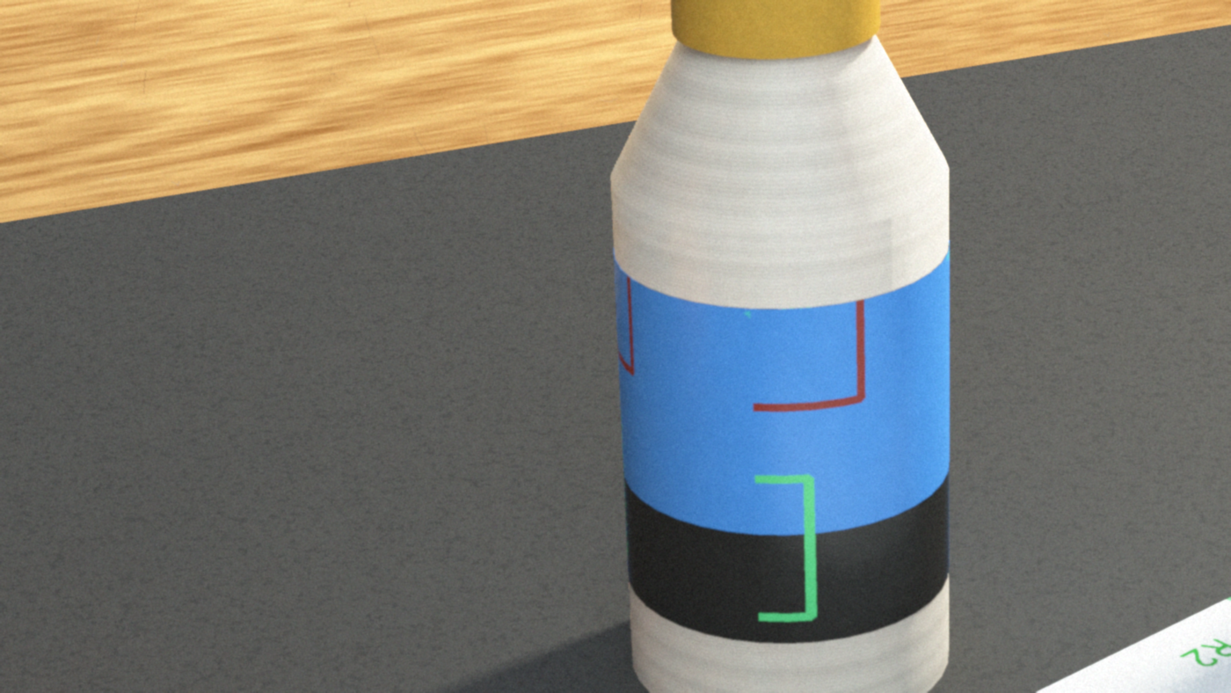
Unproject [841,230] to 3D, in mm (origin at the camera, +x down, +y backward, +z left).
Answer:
(-16, -442, -32)

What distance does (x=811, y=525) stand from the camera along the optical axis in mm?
459

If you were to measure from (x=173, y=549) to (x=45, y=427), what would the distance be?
6.0 centimetres

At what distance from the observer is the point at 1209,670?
45.4cm

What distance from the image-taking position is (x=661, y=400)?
1.509 ft

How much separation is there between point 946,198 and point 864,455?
39 mm

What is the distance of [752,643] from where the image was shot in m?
0.47

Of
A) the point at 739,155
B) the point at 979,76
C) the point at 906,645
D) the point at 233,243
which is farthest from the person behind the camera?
the point at 979,76

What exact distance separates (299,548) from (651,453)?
0.305 ft

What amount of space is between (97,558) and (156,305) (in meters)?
0.11

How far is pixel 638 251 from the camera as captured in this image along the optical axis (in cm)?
45.5

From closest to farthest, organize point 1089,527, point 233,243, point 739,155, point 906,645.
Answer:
point 739,155 < point 906,645 < point 1089,527 < point 233,243

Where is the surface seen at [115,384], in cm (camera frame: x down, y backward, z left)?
(0.7, -60.2, 9.5)

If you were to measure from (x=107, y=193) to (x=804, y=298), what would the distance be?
0.61 meters

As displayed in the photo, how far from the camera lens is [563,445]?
56.9cm

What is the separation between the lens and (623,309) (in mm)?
464

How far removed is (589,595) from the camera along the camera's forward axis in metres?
0.52

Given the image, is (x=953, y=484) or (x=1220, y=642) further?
(x=953, y=484)

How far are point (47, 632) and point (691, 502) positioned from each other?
0.381ft

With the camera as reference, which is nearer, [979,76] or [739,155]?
[739,155]

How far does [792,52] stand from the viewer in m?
0.44

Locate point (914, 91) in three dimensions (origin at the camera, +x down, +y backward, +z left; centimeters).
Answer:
(-6.0, -74.0, -7.0)

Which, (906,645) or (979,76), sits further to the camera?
(979,76)
